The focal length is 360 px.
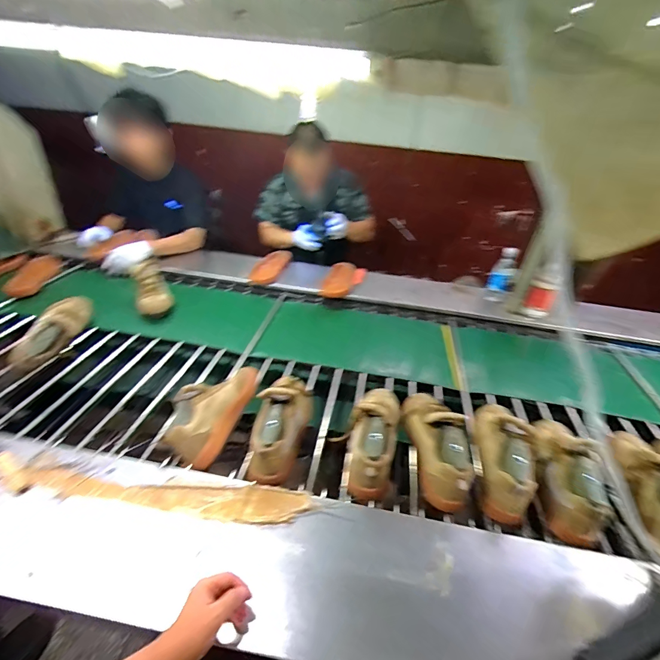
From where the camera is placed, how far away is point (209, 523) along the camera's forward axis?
62.7cm

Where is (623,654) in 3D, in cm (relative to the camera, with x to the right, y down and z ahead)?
(35.1, 38.9, 43.5)

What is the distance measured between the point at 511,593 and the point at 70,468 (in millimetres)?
809

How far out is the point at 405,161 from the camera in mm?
2063

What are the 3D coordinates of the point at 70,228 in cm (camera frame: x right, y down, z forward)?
(-121.6, -47.6, 170.6)

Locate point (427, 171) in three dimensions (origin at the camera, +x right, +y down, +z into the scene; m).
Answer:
(0.572, -0.929, 2.127)

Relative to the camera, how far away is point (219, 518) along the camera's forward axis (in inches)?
24.92

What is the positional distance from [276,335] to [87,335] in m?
0.575

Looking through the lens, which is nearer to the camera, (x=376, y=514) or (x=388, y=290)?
(x=376, y=514)

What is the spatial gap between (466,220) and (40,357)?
2.232m

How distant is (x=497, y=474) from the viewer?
71.2cm

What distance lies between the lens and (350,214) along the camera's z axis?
1.626m

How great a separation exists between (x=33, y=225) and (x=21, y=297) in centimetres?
37.4

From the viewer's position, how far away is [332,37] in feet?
3.151

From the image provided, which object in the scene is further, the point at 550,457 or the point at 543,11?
the point at 550,457

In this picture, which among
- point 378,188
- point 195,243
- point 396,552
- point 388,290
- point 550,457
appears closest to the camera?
point 396,552

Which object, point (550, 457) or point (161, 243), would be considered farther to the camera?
point (161, 243)

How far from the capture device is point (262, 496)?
666mm

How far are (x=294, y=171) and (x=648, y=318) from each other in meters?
1.496

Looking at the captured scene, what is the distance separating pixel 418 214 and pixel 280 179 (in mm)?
1020

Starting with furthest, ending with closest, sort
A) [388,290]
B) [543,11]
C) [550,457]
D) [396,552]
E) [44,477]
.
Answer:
[388,290]
[550,457]
[44,477]
[396,552]
[543,11]

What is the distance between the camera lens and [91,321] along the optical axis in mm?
1158

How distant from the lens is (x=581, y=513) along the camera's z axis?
64.8cm
